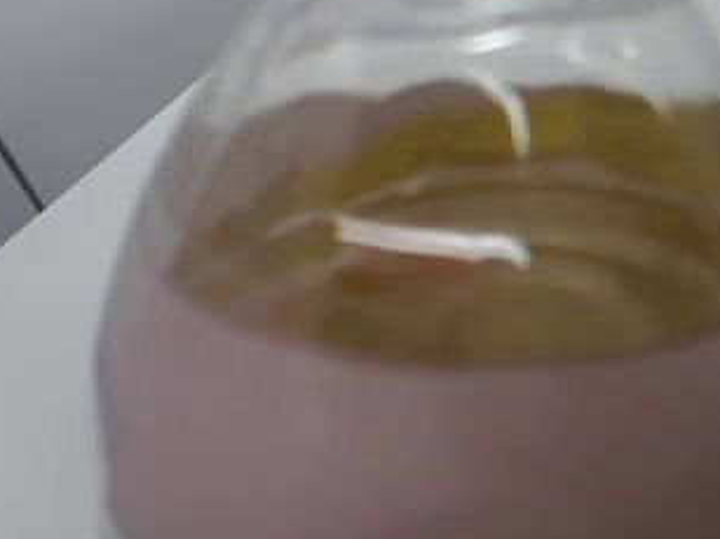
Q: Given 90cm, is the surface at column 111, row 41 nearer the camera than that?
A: Yes
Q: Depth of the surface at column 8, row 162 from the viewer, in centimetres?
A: That's 58.5cm.
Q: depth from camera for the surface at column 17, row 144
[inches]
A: Depth: 22.9in.
